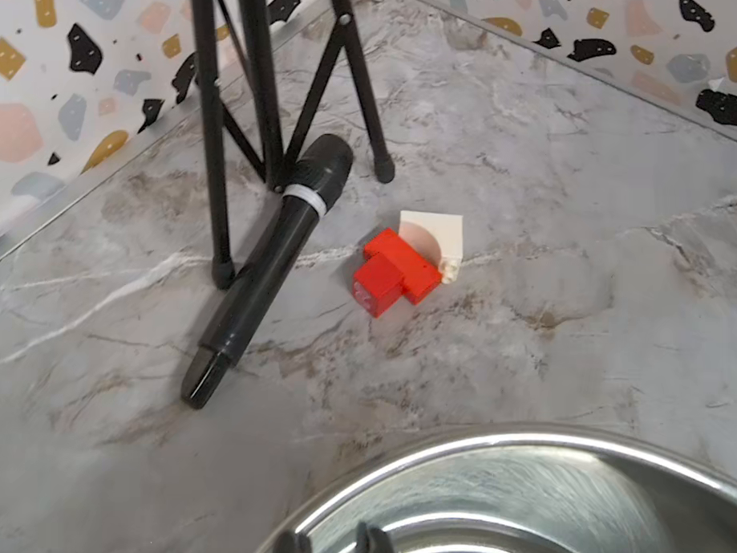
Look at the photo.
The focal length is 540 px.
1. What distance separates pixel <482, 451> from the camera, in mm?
199 mm or so.
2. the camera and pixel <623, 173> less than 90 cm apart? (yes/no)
Yes.
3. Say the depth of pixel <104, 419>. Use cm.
I'd say 36.4 cm.
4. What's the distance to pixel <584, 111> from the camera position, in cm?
Estimated at 53.0 cm.
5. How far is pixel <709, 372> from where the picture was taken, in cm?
Pixel <709, 372> sits about 40.1 cm away.
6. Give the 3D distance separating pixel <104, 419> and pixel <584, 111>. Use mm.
Best guess: 487 mm.
